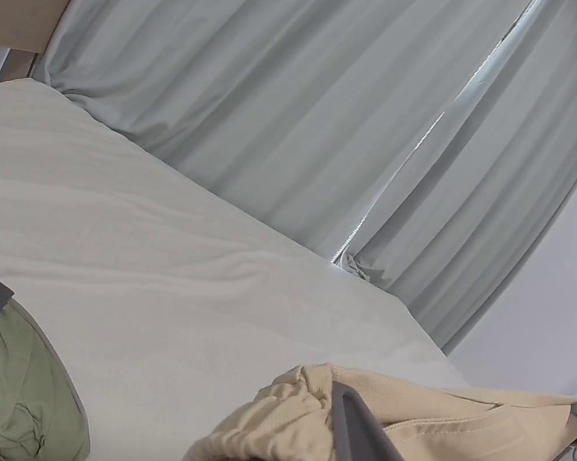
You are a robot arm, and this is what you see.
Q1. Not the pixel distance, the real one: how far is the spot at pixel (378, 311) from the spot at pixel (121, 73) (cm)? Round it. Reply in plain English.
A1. Roughly 130 cm.

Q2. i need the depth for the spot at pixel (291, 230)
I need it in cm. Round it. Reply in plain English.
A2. About 130 cm from the camera.

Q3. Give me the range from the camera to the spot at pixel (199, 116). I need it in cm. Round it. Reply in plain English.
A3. Approximately 102 cm.

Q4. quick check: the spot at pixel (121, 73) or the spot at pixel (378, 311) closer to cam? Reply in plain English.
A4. The spot at pixel (121, 73) is closer.

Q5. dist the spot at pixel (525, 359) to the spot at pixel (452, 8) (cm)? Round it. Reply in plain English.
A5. They're about 211 cm apart.

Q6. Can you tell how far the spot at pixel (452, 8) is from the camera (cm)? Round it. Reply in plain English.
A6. Depth: 98 cm.

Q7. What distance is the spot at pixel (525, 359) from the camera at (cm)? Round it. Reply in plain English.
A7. Depth: 152 cm.

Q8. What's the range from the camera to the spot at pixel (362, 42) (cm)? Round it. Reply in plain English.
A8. The spot at pixel (362, 42) sits about 99 cm away.

